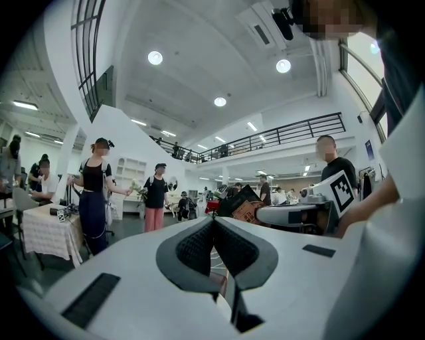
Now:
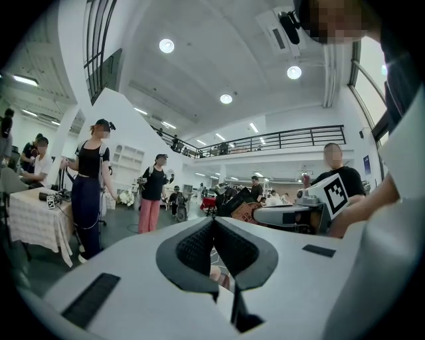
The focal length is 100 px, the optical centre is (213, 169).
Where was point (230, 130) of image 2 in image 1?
[229, 131]
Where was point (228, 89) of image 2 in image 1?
[221, 92]
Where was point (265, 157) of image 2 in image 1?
[266, 154]
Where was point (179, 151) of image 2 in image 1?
[181, 157]
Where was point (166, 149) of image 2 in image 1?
[167, 158]
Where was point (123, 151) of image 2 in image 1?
[125, 163]
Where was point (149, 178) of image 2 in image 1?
[150, 188]
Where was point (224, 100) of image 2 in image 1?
[218, 103]
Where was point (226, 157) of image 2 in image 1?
[226, 158]
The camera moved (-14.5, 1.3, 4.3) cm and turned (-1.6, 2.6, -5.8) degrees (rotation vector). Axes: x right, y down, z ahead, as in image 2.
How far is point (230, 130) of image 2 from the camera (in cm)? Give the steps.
In image 1: (229, 131)
Lens distortion: small
Without the rotation = (229, 131) rotated by (1.6, -2.6, 5.8) degrees = (228, 130)
Shift in x = 228 - 230 = -2 px, too small to triangulate
Estimated depth ~ 820.0 cm
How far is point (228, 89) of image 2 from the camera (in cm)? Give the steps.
In image 1: (221, 92)
Lens distortion: too large to triangulate
Estimated depth ~ 488.3 cm
